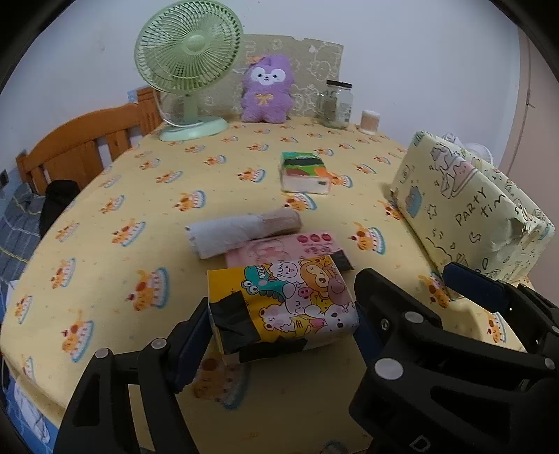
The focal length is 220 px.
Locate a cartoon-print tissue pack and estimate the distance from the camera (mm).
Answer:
(283, 300), 102 mm

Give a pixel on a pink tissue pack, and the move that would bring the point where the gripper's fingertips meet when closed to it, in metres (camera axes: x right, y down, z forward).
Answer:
(283,248), offset (0.001, -0.032, 0.028)

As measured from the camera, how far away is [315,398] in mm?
93

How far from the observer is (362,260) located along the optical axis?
17.0 centimetres

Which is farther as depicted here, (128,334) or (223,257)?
(223,257)

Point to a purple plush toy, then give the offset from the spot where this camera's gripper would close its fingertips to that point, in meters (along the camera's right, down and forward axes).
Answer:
(267, 89), offset (-0.036, -0.431, 0.316)

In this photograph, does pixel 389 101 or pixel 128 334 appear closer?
pixel 128 334

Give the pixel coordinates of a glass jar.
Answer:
(335,105)

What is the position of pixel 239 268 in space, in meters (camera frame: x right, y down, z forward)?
(-0.022, 0.013, 0.111)

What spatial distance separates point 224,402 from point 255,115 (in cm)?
58.2

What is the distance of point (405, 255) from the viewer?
0.582ft

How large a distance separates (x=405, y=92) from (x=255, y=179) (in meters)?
0.709

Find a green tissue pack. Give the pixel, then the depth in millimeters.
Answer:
[304,173], 228 millimeters

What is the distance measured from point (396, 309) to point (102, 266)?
216 mm

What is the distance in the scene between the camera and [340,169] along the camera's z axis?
30.2 cm

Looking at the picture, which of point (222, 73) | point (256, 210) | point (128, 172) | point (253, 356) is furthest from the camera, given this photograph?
point (222, 73)

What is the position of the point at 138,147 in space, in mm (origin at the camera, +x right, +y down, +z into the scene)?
(-321, -216, 366)

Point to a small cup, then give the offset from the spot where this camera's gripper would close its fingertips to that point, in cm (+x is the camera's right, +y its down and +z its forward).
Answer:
(369, 122), offset (25.2, -38.5, 38.0)

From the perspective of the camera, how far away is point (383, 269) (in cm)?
16.4

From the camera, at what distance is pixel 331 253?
0.163m

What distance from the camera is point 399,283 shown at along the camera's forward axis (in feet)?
0.503

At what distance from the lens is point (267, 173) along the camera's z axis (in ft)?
0.900

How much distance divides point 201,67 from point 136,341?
0.431 m
